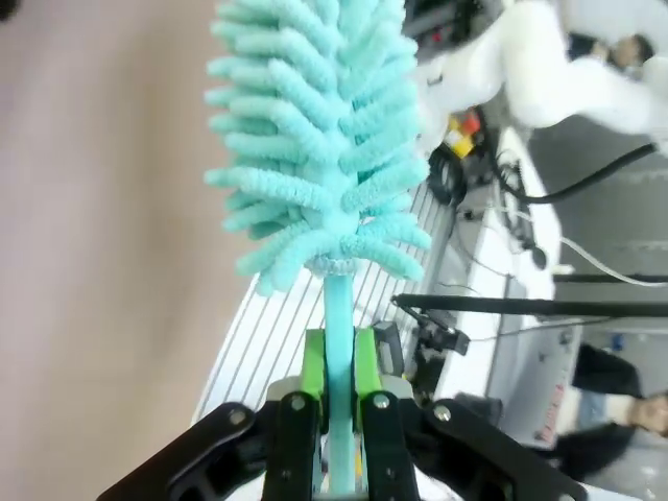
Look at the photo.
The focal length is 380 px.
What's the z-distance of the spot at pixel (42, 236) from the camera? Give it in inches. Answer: 10.9 inches
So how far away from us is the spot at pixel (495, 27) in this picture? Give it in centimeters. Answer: 55.6 centimeters
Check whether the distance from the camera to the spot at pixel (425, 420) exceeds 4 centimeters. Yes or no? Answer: yes
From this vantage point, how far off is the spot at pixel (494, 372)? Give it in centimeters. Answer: 88.5 centimeters
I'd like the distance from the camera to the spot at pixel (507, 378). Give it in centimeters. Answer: 93.0 centimeters
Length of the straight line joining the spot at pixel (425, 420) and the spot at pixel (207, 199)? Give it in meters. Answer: 0.355 meters
